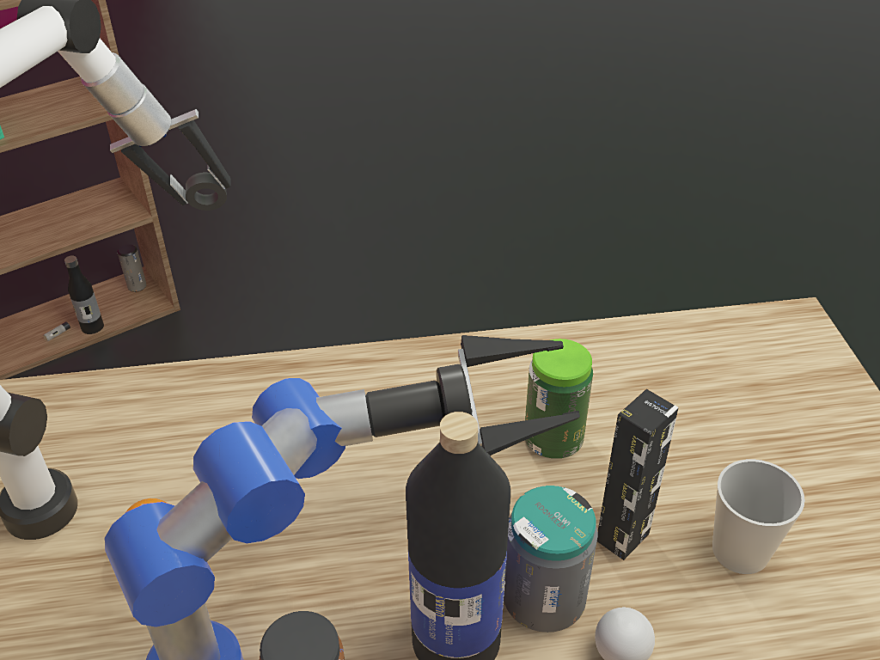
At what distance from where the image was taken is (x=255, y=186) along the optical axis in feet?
10.327

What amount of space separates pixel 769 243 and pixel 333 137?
1.509 meters

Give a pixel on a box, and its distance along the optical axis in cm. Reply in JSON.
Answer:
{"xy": [635, 472], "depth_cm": 93.5}

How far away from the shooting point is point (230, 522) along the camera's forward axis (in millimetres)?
761

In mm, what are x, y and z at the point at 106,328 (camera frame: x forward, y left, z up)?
(2607, 902, 3)

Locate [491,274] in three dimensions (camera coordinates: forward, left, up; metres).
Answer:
(2.799, -0.149, 0.161)

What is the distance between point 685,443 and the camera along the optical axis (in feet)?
3.767

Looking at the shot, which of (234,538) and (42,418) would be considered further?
(42,418)

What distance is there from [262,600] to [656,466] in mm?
424

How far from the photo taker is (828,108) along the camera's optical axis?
3.515 meters

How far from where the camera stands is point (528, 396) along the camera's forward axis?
109.8 centimetres

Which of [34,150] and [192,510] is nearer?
[192,510]

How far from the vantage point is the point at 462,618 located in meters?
0.854

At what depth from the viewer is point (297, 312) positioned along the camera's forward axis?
2.677m

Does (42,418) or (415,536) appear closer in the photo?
(415,536)

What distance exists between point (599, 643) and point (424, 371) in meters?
0.442

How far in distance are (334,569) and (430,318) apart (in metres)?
1.664

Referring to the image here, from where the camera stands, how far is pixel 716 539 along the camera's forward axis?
101.1 centimetres
